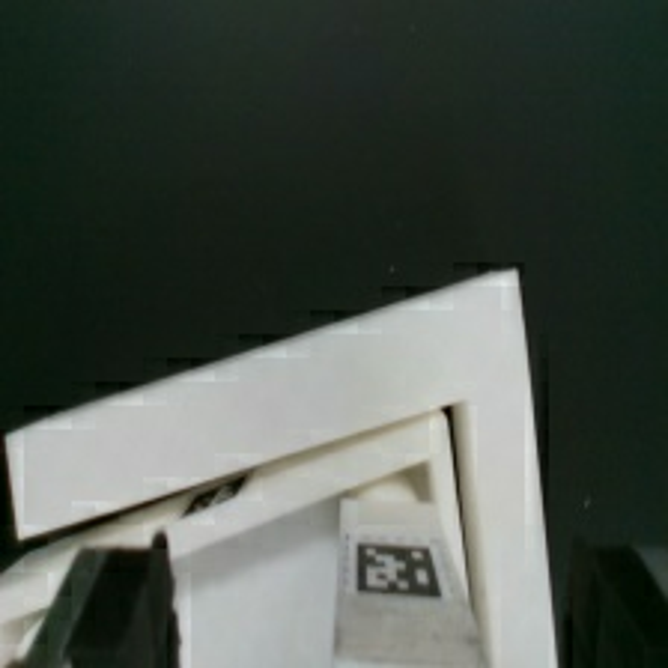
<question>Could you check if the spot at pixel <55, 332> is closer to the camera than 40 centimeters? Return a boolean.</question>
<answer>true</answer>
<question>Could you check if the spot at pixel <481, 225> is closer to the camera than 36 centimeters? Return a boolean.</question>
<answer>true</answer>
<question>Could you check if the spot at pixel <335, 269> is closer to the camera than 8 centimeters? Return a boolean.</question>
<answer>false</answer>
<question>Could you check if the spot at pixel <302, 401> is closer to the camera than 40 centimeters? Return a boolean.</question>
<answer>true</answer>
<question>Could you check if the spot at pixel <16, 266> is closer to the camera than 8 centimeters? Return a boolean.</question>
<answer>false</answer>
